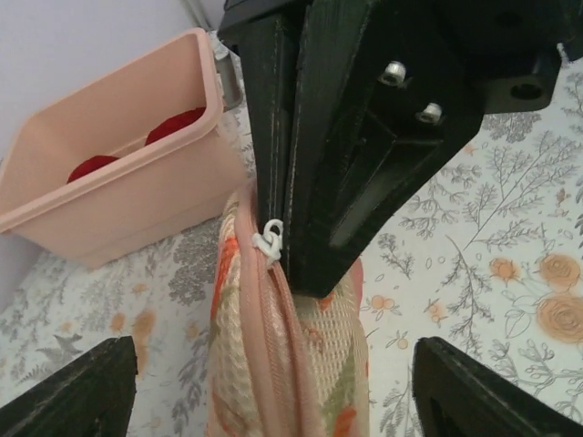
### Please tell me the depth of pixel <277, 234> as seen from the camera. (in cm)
11.0 centimeters

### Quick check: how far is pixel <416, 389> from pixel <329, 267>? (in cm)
3.8 centimeters

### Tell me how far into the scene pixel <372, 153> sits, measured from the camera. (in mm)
133 millimeters

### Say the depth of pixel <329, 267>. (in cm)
11.4 centimeters

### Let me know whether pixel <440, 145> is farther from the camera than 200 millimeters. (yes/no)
no

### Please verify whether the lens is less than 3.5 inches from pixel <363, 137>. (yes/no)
no

